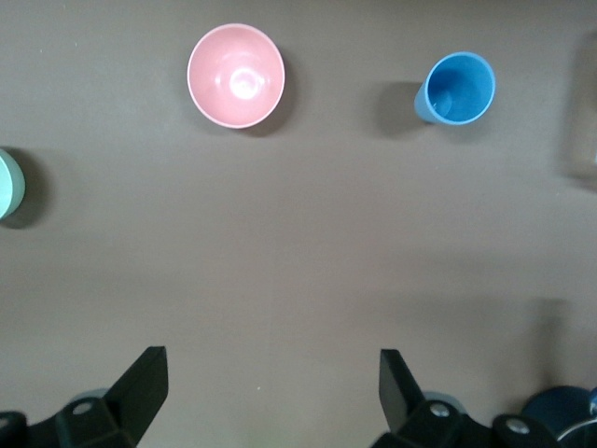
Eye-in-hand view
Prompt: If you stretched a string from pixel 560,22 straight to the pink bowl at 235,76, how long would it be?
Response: About 46.7 centimeters

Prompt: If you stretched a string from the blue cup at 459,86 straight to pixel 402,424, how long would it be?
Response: About 49.9 centimeters

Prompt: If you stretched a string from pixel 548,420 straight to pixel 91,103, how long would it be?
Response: About 85.9 centimeters

